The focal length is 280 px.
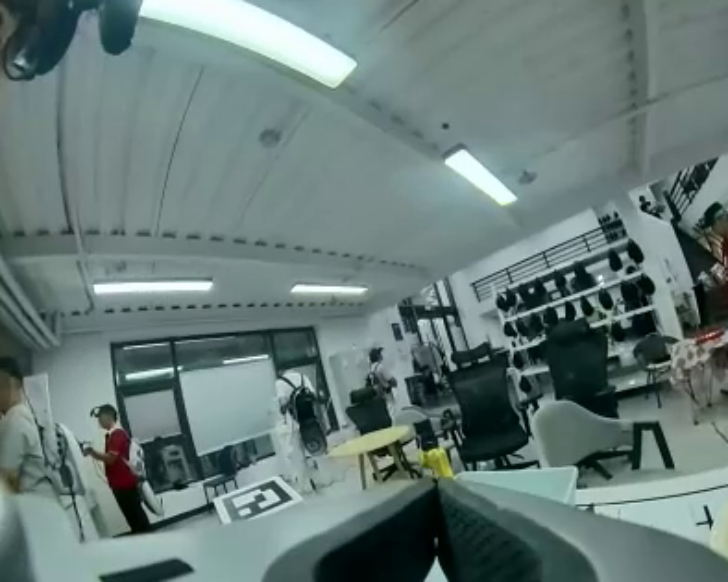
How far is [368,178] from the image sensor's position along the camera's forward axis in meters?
2.590

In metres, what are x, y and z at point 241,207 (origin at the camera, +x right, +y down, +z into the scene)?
(-1.127, -0.768, 2.592)

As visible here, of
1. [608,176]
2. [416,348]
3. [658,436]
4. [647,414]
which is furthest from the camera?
[416,348]

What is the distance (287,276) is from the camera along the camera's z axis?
3852 millimetres

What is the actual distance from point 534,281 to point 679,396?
2046mm

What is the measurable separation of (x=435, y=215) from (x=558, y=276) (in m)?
1.657

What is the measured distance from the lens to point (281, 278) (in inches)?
151.81

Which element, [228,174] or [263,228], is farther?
[263,228]

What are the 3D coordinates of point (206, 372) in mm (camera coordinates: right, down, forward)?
(-2477, 1143, 4112)

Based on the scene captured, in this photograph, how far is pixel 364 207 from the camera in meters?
3.004

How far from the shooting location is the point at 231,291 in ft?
12.749

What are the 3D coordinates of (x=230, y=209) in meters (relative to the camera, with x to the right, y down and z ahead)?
(-1.221, -0.749, 2.564)

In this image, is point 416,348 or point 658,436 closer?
point 658,436

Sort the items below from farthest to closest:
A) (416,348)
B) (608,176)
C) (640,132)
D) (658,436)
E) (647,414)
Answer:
(416,348)
(608,176)
(640,132)
(647,414)
(658,436)

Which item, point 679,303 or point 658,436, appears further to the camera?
point 679,303

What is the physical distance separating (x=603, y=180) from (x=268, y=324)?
5.346 meters

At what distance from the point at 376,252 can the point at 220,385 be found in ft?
10.141

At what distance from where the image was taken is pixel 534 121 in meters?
2.013

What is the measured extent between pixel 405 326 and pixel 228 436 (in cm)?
326.8

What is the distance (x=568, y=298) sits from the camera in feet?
8.527

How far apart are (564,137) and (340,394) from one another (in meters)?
4.423

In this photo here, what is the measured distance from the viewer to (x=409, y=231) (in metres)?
3.595

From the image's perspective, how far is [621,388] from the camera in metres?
1.947
